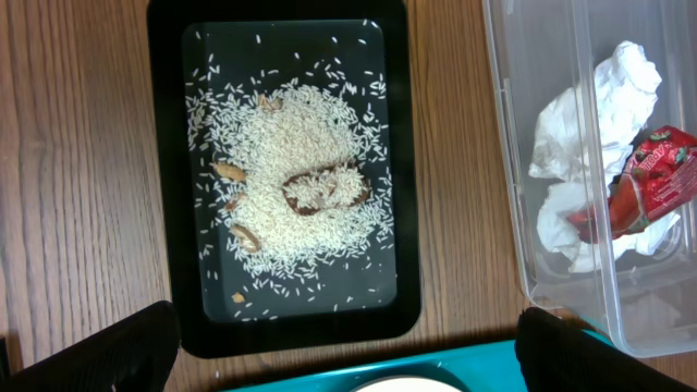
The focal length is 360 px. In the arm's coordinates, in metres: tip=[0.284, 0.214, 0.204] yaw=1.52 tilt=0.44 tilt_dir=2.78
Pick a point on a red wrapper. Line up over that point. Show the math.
Red wrapper: at (657, 186)
Where the gripper would land: (313, 228)
Gap right in the image: about 0.292 m
Gap up in the image: about 0.040 m
Image right, in the arm's axes = (cos(yaw), sin(yaw)) = (cos(1.52), sin(1.52)) = (0.051, 0.999)
Image up, in the arm's axes = (-sin(yaw), cos(yaw)) = (-0.999, 0.051)
Move = gap right * image right + gap up * image up = 0.292 * (0.051, 0.999) + 0.040 * (-0.999, 0.051) = (-0.025, 0.294) m
Goal = tip + move = (0.284, 0.214) + (-0.025, 0.294) = (0.259, 0.508) m
Distance to move = sqrt((-0.025)^2 + 0.294^2) = 0.295 m
Lined up before moving (within 0.02 m)? 0.295 >= 0.02, so no
